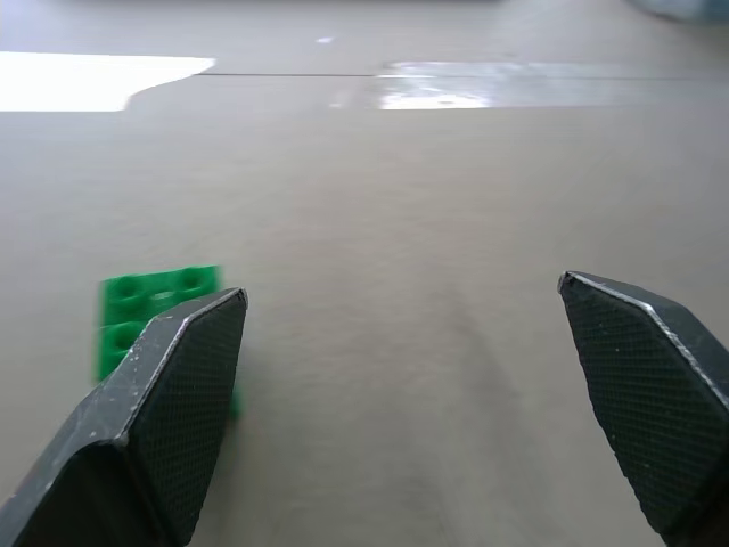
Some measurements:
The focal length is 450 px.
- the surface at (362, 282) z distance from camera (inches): 7
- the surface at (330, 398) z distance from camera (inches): 6
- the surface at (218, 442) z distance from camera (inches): 3
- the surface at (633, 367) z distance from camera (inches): 3
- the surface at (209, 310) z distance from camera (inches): 3
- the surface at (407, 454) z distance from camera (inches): 5
